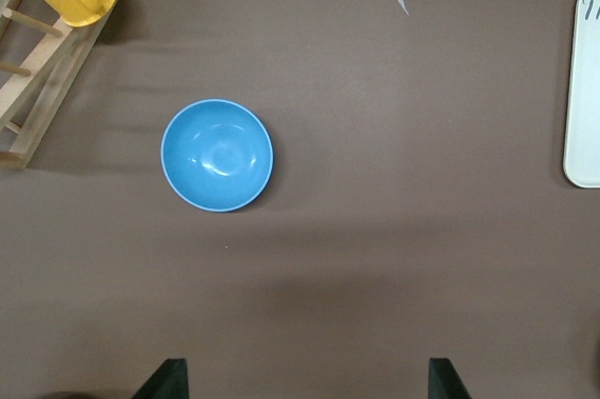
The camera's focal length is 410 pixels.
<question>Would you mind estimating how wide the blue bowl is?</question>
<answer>134 millimeters</answer>
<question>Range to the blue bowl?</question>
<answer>530 millimeters</answer>
